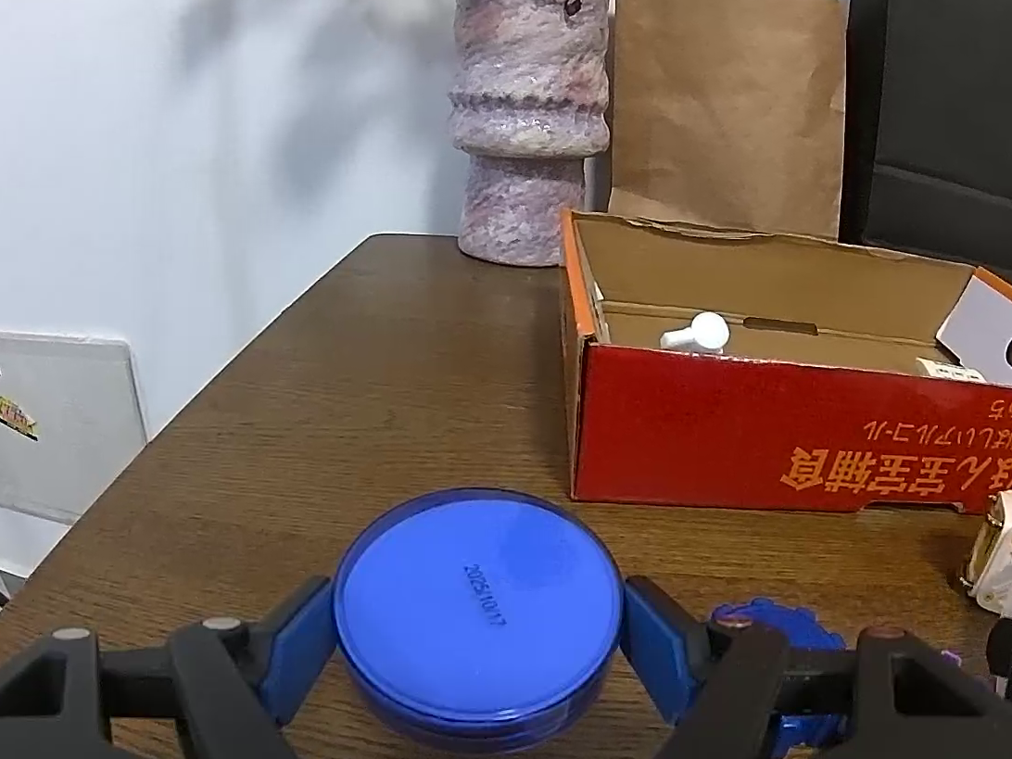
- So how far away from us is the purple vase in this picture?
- roughly 471mm
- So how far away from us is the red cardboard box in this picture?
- roughly 243mm
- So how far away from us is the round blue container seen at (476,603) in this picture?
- roughly 140mm
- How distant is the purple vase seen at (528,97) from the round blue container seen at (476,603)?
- roughly 433mm
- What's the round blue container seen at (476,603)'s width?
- roughly 58mm
